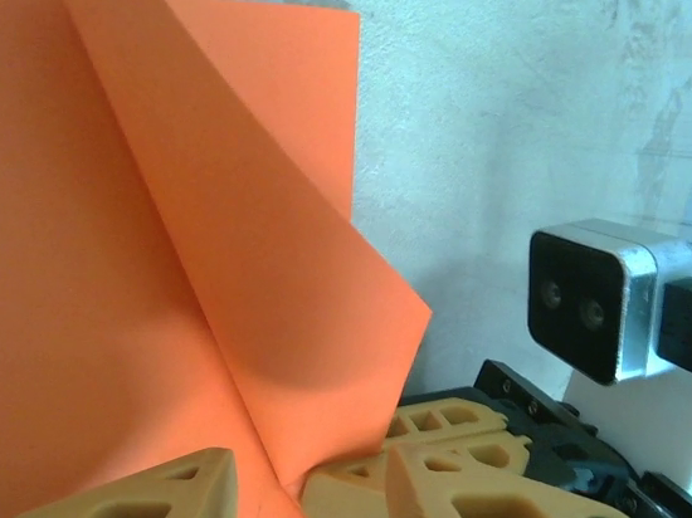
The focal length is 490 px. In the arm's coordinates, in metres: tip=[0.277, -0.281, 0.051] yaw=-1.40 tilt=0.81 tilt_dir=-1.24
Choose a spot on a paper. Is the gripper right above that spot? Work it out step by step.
Paper: at (132, 239)
Where the gripper would land: (200, 395)
Offset right in the picture ≈ -0.013 m
Offset up in the picture ≈ 0.041 m
Picture right, in the arm's axes = (cos(yaw), sin(yaw)) = (cos(-1.40), sin(-1.40)) = (0.170, -0.985)
Picture up, in the arm's axes = (-sin(yaw), cos(yaw)) = (0.985, 0.170)
Move = offset right × picture right + offset up × picture up = -0.013 × (0.170, -0.985) + 0.041 × (0.985, 0.170) = (0.038, 0.020) m
New position = tip + move = (0.277, -0.281) + (0.038, 0.020) = (0.315, -0.261) m
Length of the move = √(0.038² + 0.020²) = 0.043 m
Lined up (within 0.02 m)? 0.043 ≥ 0.02, so no
